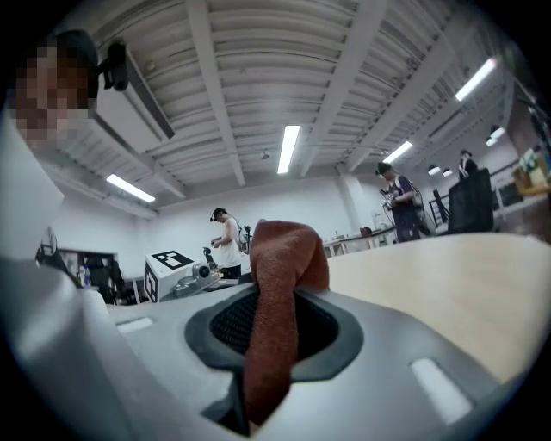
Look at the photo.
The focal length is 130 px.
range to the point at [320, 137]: 2.38m
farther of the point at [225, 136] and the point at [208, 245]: the point at [208, 245]
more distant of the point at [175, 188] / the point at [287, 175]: the point at [287, 175]
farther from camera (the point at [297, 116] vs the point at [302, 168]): the point at [302, 168]
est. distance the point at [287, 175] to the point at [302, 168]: 0.53m
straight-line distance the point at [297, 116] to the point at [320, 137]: 0.66m
